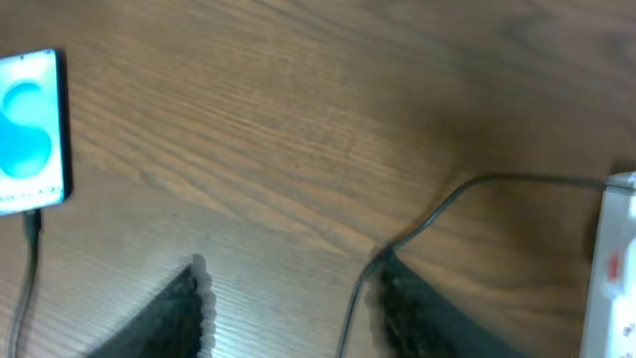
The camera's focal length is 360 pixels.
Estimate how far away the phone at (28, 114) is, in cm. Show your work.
Physical size ≈ 15.9 cm
Edges: (27, 53), (30, 210)
Size in the image = √((30 − 27)² + (210 − 53)²) = 157 px
Depth = focal length × physical size / size in the image = 360 × 15.9 / 157 = 36.5 cm
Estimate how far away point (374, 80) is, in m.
0.34
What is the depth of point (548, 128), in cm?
32.6
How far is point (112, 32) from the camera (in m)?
0.37
